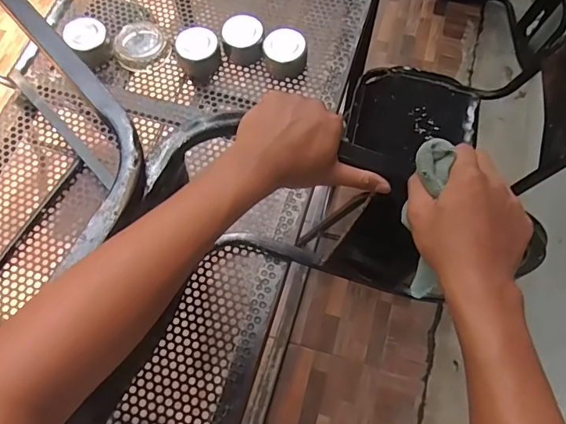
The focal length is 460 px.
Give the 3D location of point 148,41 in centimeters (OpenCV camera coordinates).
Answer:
(-26.4, -33.5, 91.2)

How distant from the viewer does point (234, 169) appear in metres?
0.39

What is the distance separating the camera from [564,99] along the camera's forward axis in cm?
92.0

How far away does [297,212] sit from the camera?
0.77m

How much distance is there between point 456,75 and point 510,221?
1.61 m

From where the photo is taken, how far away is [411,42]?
1.85m

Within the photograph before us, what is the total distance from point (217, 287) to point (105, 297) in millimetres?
442

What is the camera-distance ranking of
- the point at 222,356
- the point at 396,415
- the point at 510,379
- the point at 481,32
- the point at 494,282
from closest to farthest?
the point at 510,379, the point at 494,282, the point at 222,356, the point at 396,415, the point at 481,32

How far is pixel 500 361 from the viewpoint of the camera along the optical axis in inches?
11.99

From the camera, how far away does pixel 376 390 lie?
135.9 cm

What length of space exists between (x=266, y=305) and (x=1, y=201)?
0.53m

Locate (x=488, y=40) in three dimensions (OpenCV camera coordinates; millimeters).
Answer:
(813, -678, 1829)

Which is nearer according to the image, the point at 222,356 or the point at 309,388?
the point at 222,356

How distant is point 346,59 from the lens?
88.9 centimetres

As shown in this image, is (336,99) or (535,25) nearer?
(336,99)

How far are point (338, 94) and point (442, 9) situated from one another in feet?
4.35

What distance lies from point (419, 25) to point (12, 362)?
6.442 feet

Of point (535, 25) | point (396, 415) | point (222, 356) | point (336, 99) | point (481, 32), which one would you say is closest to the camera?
point (222, 356)

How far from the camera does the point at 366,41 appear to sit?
4.295 feet

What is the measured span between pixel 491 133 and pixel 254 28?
4.051 ft

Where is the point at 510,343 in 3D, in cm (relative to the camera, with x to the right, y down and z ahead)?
(15.2, 8.8, 30.8)

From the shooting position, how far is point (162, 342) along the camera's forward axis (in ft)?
2.27

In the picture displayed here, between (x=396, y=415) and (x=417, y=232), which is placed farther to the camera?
(x=396, y=415)
